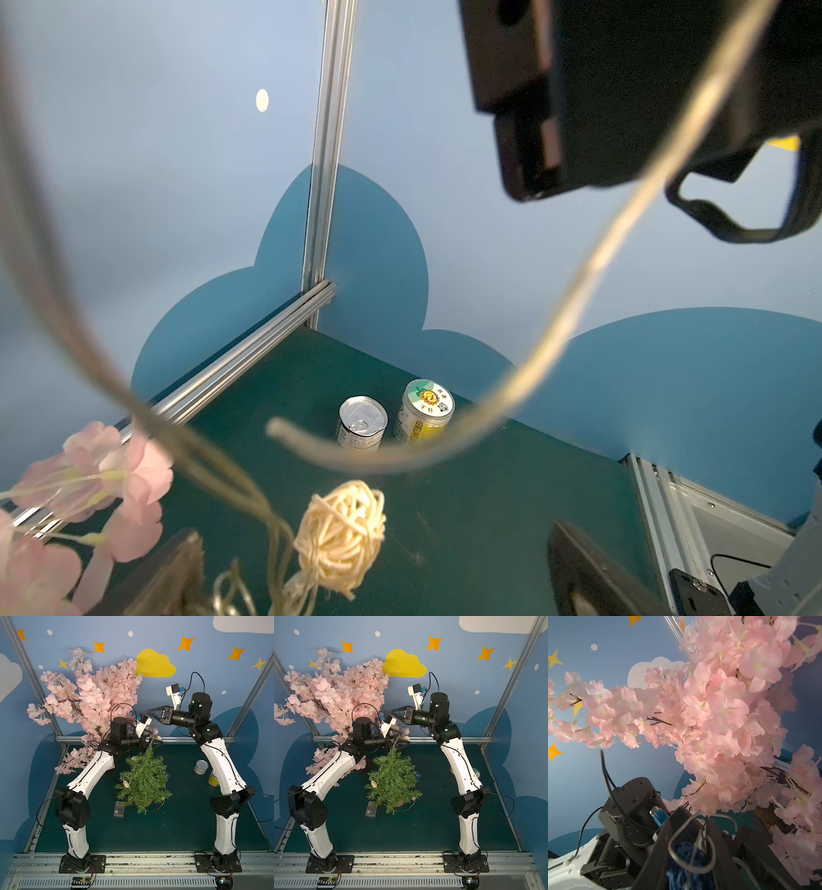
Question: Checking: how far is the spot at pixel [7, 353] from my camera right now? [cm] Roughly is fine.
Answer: About 25 centimetres.

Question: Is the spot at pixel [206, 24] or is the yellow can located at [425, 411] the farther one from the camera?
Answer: The yellow can located at [425, 411].

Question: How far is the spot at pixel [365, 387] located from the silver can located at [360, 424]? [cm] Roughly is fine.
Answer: About 12 centimetres.

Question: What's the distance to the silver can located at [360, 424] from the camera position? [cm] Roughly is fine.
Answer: About 51 centimetres.

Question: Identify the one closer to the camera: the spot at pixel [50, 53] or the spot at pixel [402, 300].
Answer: The spot at pixel [50, 53].

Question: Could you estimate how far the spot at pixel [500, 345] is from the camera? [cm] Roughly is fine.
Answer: About 69 centimetres.

